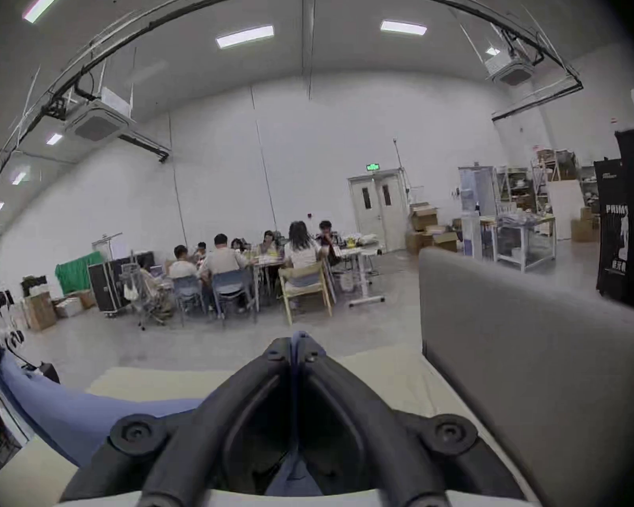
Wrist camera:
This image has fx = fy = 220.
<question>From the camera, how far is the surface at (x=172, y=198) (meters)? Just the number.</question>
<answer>5.324</answer>
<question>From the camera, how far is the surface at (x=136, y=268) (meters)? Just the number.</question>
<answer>2.763</answer>
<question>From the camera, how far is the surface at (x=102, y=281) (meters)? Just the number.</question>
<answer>3.424</answer>
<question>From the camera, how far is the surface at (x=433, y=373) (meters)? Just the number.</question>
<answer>0.816</answer>
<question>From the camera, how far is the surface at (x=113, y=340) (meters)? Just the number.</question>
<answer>2.464</answer>
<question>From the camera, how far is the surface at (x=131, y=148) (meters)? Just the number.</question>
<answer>4.917</answer>
